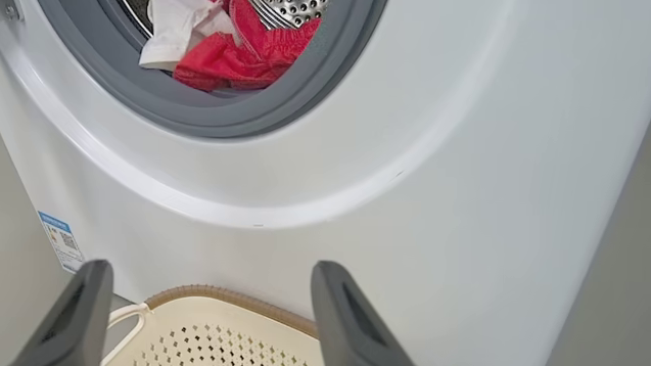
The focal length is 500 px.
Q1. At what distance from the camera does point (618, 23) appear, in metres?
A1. 0.258 metres or so.

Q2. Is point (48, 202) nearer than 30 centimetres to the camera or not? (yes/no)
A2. no

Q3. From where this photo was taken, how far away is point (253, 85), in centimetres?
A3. Depth: 45.7 centimetres.

